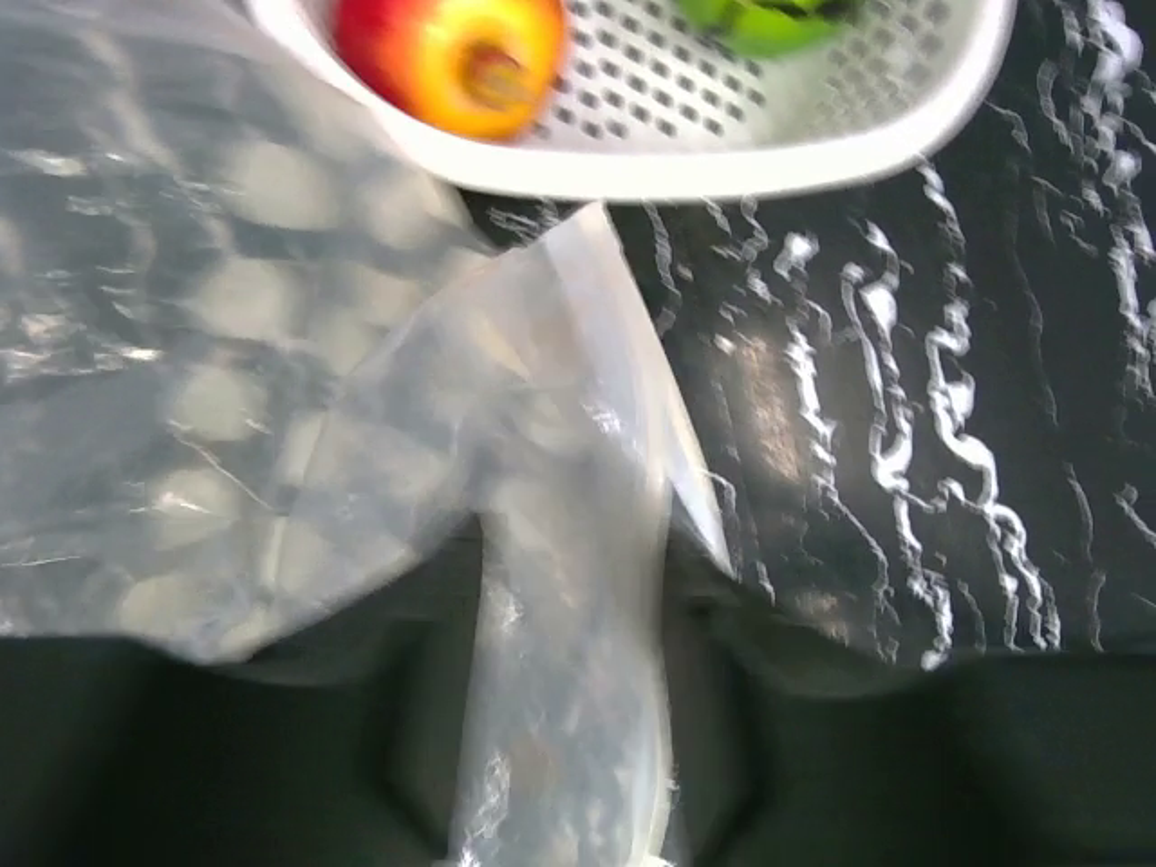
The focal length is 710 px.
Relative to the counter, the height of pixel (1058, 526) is 0 mm.
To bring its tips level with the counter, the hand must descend 140 mm.
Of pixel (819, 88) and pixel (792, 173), pixel (792, 173) is higher.
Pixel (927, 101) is 85 mm above the counter.
